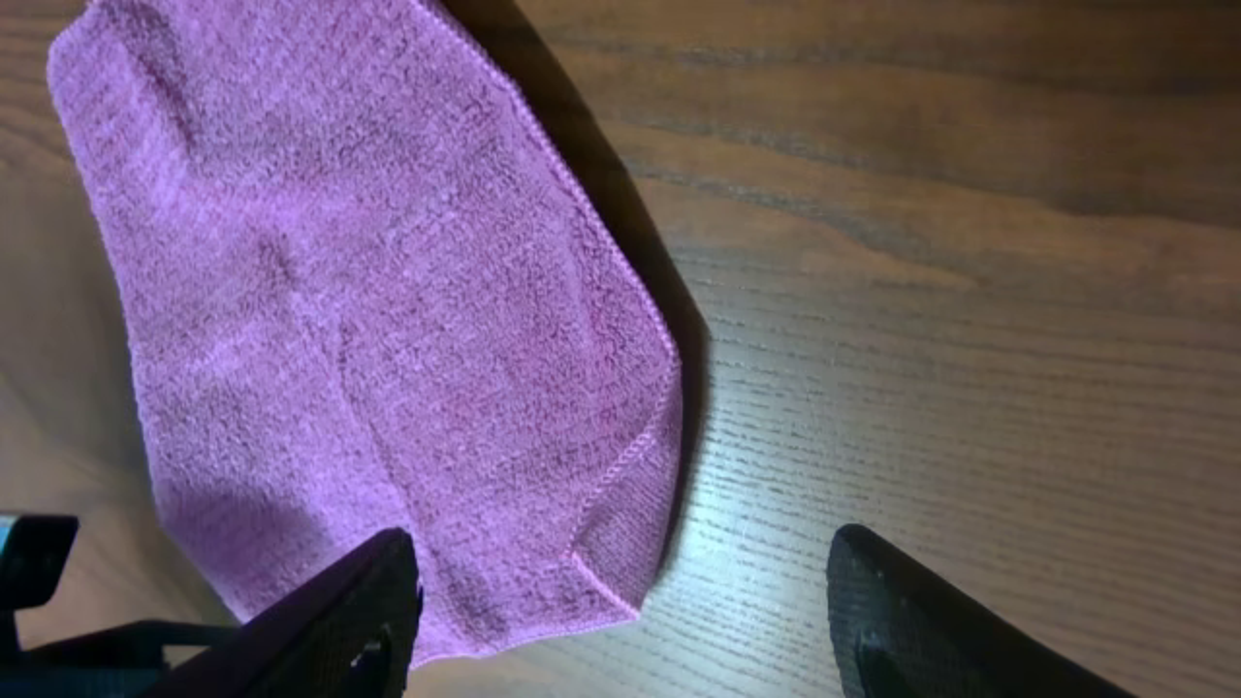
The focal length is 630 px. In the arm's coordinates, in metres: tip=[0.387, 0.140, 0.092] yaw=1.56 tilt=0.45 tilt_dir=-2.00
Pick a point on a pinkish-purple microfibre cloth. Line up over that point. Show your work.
Pinkish-purple microfibre cloth: pixel (408, 369)
Going straight down, the gripper lands at: (757, 385)
Error right in the picture: about -0.133 m
Error up in the picture: about -0.011 m, after correcting for the viewing angle (in raw pixels, the point is above the landing spot)
Picture right, in the arm's axes = (cos(yaw), sin(yaw)) = (cos(1.56), sin(1.56)) = (0.011, 1.000)
Picture up, in the arm's axes = (-sin(yaw), cos(yaw)) = (-1.000, 0.011)
Move = error right * picture right + error up * picture up = -0.133 * (0.011, 1.000) + (-0.011) * (-1.000, 0.011) = (0.010, -0.133) m
Goal = tip + move = (0.387, 0.140) + (0.010, -0.133) = (0.397, 0.007) m
Length of the move = sqrt(0.010^2 + (-0.133)^2) = 0.133 m
Lined up to begin with (within 0.02 m)? 0.133 >= 0.02, so no
